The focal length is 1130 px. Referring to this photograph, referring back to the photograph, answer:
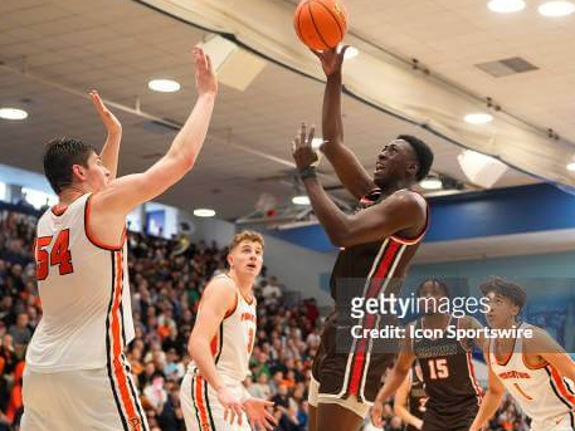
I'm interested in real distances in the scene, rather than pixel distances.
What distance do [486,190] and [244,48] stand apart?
1184 centimetres

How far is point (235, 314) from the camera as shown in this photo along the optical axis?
7.28 m

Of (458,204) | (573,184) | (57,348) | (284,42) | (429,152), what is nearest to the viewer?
(57,348)

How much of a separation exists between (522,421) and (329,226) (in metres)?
18.1

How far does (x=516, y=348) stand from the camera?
7.46 m

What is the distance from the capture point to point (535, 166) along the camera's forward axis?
18.2 m

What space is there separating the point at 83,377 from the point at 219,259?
2149 centimetres

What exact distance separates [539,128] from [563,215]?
4.23m

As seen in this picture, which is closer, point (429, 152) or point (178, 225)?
point (429, 152)

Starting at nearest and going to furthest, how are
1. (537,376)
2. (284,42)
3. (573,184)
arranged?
(537,376) < (284,42) < (573,184)

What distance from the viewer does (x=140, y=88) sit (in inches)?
636

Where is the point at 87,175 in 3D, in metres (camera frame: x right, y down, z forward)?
(-0.92, -0.19, 5.18)

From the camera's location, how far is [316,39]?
6.15 meters

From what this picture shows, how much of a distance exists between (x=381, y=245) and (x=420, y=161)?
1.72ft

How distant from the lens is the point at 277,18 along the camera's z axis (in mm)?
12662

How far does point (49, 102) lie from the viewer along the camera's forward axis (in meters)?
17.1

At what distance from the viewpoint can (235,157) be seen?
2044 cm

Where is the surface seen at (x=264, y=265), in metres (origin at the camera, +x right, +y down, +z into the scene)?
(-0.58, 1.28, 28.73)

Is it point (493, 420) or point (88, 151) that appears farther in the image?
point (493, 420)

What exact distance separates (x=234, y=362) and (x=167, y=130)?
1158 centimetres

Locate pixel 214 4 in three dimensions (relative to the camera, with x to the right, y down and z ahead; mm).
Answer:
(-761, -2204, 11775)

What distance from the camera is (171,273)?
23882mm
